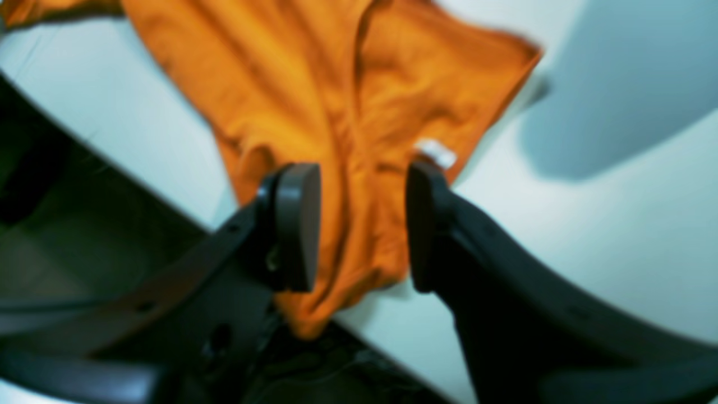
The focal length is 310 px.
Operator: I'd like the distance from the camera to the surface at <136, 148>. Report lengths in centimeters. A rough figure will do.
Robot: Approximately 26 centimeters.
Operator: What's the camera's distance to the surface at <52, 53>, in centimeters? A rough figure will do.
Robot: Roughly 28 centimeters from the viewpoint.
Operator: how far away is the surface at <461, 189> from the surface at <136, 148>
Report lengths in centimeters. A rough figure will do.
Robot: I'd say 28 centimeters.
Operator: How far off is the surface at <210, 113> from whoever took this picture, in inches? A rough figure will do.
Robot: 10 inches or so.
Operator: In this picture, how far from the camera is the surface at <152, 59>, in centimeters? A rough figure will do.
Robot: The depth is 28 centimeters.
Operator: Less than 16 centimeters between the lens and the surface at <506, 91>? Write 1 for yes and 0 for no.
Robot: 0
